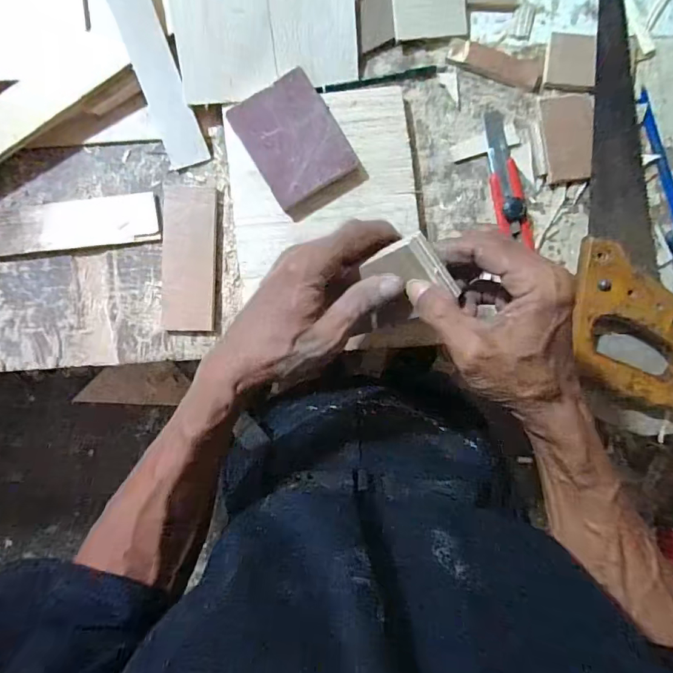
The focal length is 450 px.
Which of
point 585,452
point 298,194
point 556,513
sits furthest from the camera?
point 298,194

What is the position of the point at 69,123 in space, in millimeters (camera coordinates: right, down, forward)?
(-252, -202, 411)

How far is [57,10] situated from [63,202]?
0.181 meters

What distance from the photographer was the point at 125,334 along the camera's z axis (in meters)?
0.439

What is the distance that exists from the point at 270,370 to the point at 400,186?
0.773ft

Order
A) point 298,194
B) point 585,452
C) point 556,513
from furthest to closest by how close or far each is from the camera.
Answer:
point 298,194
point 556,513
point 585,452

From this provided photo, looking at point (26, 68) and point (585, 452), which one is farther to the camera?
point (26, 68)

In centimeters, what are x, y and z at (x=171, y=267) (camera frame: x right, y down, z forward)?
(-15.9, -6.8, 42.8)

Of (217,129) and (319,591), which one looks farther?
(217,129)

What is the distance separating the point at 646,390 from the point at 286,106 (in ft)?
1.356

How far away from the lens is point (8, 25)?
400 mm

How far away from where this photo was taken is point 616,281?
16.03 inches

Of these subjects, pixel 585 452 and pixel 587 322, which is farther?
pixel 587 322

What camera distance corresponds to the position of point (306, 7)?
38.8 centimetres

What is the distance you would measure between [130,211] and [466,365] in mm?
352

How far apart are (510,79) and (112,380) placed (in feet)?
4.107

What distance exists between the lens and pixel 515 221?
16.64 inches

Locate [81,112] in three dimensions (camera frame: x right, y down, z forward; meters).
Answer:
(-0.240, -0.212, 0.408)

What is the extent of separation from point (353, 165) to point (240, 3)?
0.173 meters

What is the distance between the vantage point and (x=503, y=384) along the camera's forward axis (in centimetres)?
25.1

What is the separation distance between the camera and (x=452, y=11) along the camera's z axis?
40.7 cm

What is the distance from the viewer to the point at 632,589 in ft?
0.895

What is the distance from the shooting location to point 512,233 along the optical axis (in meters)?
0.428
